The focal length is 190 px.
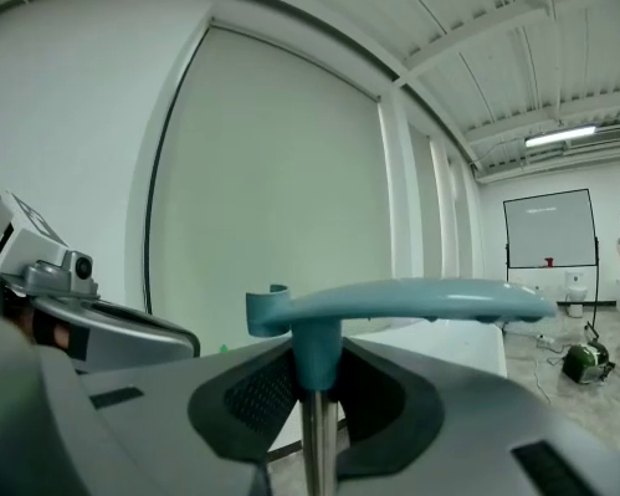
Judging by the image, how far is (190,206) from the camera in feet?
2.496

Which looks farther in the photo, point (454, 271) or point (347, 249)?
point (454, 271)

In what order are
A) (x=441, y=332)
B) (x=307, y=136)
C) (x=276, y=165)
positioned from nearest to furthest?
1. (x=276, y=165)
2. (x=307, y=136)
3. (x=441, y=332)

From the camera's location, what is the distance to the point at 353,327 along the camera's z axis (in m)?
1.214

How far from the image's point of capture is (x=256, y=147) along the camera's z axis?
0.921 meters

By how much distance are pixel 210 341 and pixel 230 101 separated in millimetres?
1256

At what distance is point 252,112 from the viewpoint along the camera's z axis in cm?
90.9

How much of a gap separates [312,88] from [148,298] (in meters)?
1.632

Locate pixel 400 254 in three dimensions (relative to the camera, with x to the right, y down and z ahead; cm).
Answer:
(72.2, 5.2, 139.8)

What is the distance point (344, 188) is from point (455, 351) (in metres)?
1.499

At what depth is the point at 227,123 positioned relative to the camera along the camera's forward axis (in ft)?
2.758

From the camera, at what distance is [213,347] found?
788 mm

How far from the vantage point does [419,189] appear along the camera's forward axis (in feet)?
5.849

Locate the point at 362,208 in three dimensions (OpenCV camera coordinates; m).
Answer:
(0.374, -0.286, 1.296)

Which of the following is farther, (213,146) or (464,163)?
(464,163)

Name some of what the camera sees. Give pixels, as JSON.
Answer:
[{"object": "teal handle", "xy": [416, 300]}]

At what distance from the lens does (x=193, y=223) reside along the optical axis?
2.517ft

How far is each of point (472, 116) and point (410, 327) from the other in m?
2.979
